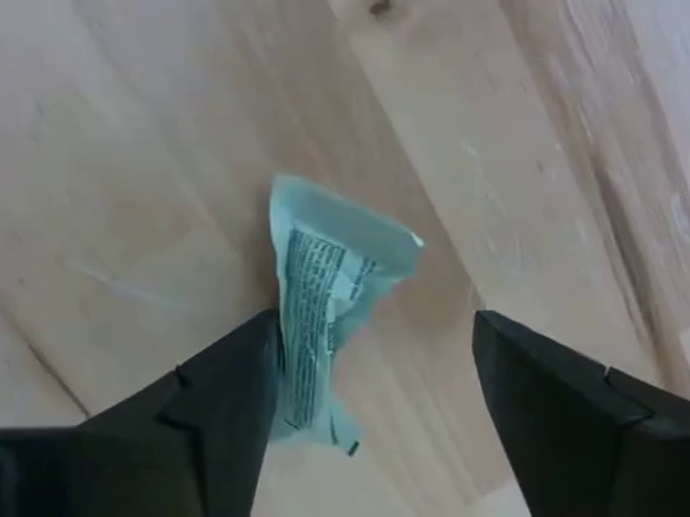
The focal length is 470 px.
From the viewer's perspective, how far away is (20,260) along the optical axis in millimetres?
98

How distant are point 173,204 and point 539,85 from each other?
0.275 feet

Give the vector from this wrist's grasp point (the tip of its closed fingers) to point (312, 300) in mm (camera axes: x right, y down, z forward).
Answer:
(-17, -9, -10)

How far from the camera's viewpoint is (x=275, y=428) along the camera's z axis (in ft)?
0.360

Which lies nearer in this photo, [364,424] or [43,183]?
[43,183]

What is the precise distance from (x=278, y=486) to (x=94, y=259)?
71 millimetres

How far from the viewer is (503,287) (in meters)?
0.113

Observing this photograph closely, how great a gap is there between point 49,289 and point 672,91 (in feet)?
0.480

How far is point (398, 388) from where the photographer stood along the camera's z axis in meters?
0.117

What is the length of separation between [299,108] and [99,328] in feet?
0.214

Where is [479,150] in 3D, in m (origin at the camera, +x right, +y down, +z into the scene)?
(0.030, -0.024, 0.105)

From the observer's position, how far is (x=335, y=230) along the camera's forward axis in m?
0.100

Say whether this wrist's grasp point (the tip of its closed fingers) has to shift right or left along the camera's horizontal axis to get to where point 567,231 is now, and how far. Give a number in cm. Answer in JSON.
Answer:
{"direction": "right", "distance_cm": 4.3}

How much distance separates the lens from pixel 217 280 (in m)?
0.104

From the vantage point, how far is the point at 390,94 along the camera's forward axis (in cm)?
9.9

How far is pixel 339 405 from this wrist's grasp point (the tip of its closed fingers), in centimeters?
2.2

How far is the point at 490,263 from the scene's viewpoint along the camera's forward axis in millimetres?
111

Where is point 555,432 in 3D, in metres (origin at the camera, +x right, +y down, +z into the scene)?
(0.035, 0.029, 0.077)

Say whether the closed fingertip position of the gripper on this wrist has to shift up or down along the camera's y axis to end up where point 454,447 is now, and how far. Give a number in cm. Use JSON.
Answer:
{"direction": "down", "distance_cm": 3.1}

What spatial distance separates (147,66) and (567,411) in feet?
0.324

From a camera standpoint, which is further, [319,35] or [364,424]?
[364,424]

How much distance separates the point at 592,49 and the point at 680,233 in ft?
0.167

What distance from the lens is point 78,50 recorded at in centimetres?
9.0

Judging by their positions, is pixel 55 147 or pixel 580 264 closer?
pixel 55 147

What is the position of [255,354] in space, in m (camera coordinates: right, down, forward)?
(-0.016, 0.017, 0.083)
